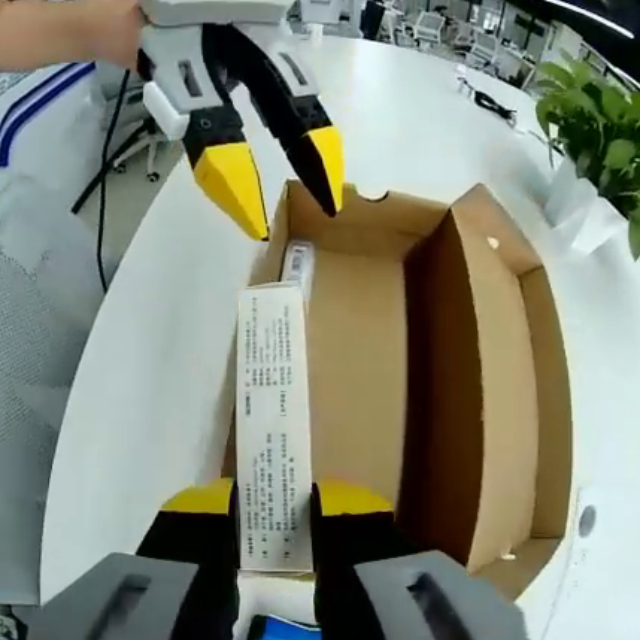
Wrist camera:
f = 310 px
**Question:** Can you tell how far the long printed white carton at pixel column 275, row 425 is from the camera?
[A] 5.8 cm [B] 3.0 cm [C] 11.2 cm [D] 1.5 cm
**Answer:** C

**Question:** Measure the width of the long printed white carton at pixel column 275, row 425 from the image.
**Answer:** 2.7 cm

